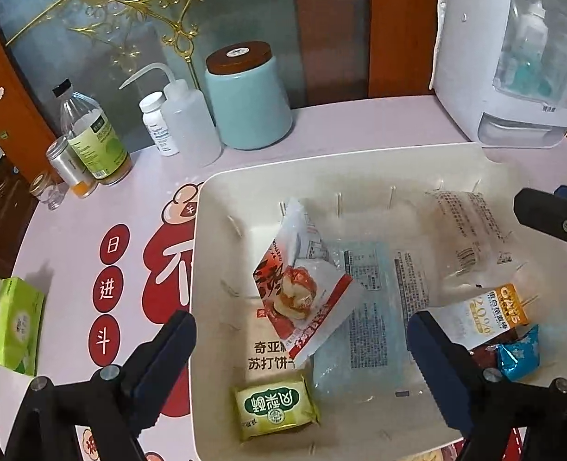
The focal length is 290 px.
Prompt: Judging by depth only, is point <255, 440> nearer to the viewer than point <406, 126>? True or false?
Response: True

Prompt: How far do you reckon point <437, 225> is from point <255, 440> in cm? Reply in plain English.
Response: ~25.0 centimeters

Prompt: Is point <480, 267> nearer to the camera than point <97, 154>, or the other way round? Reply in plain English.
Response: Point <480, 267> is closer to the camera.

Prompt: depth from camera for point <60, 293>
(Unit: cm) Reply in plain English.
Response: I'd estimate 31.5 centimeters.

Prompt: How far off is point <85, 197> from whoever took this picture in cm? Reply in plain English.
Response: Close to 41.9 centimeters.

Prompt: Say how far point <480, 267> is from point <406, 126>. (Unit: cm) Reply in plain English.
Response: 26.8 centimeters

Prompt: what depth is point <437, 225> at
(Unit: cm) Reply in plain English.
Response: 24.0 centimeters from the camera.

